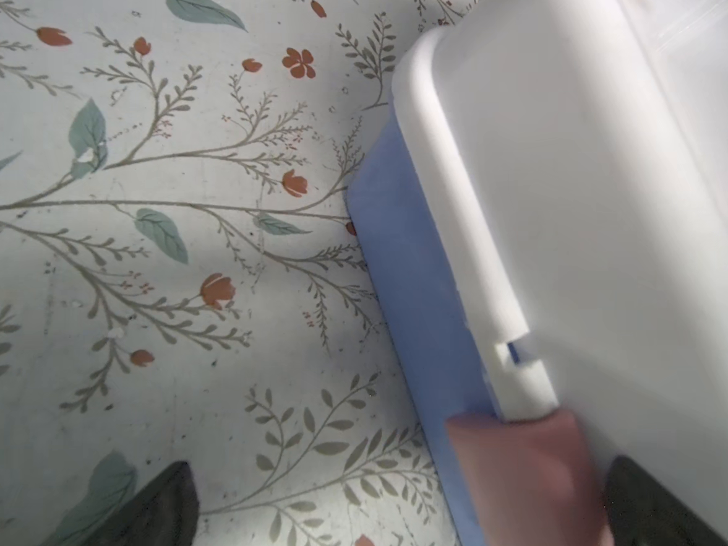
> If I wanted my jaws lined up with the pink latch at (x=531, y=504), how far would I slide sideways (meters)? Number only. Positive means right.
+0.034
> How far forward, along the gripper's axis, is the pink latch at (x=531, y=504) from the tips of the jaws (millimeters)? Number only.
5
